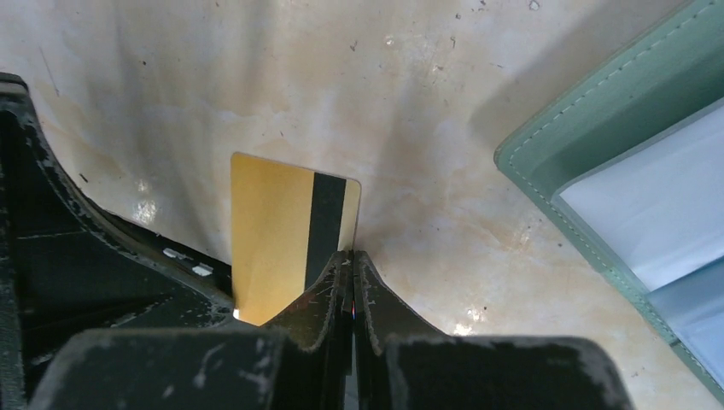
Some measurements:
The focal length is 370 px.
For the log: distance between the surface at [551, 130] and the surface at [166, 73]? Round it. Just about 13 centimeters.
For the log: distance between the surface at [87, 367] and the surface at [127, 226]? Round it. Just about 17 centimeters.
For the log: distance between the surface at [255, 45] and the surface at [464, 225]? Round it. Just about 10 centimeters.
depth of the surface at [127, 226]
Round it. Looks like 18 centimeters.
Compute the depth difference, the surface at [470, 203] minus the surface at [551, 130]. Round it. The gap is 4 centimeters.
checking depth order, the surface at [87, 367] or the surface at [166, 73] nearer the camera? Looks like the surface at [87, 367].
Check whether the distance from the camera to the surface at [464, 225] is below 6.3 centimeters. no
